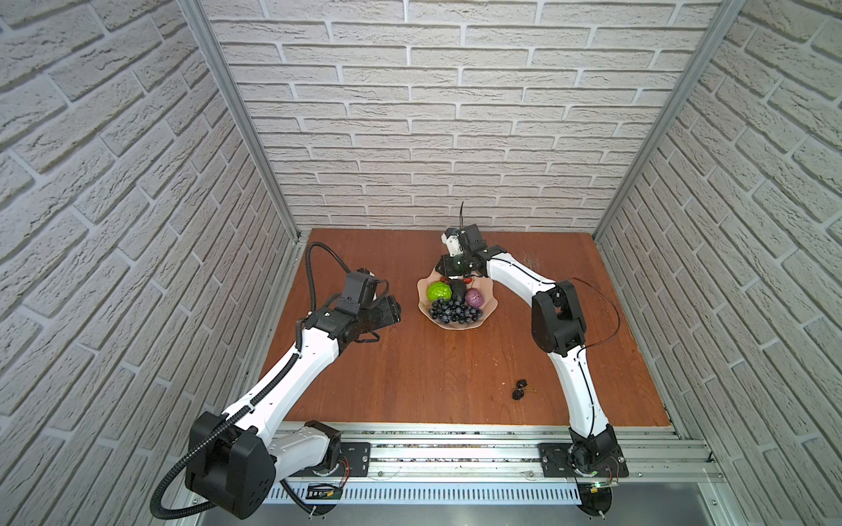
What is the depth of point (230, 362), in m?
0.877
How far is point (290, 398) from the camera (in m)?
0.468
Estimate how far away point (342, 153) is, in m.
1.022
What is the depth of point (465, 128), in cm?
96.2
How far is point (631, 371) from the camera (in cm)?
91.0
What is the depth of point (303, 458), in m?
0.577
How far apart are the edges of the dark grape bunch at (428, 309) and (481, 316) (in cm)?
16.1
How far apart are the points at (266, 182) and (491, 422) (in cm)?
100.8
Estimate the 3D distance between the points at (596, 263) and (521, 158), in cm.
48.8
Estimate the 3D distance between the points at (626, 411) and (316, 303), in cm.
83.2
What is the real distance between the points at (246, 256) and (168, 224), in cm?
29.9
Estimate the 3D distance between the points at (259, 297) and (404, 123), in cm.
71.6
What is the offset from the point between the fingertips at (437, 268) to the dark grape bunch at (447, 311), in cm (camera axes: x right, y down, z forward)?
2.6, 12.3, -12.6
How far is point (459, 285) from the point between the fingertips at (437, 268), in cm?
8.8
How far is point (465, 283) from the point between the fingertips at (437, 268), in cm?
10.4
